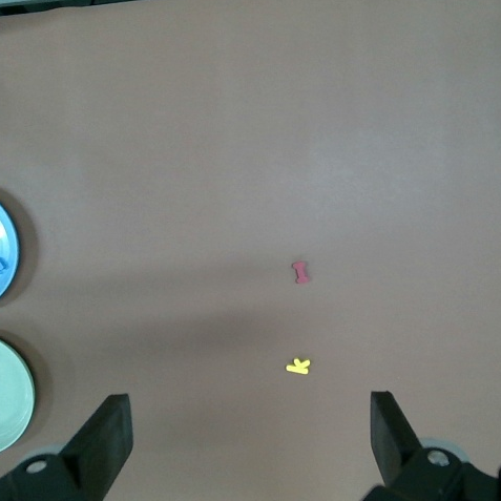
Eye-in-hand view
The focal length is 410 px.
In the photo, the dark red letter at (x=303, y=273) is found to the right of the gripper.
The dark red letter at (x=303, y=273) has a depth from the camera of 60.7cm.
